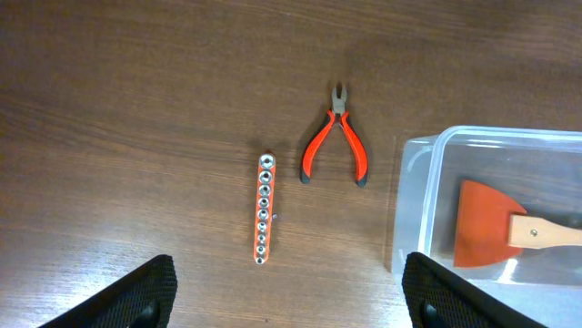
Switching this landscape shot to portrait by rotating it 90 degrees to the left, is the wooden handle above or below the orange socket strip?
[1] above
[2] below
1
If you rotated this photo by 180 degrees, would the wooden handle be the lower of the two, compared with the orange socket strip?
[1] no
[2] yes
1
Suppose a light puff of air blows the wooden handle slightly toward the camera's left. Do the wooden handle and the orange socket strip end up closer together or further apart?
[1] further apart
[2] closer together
2
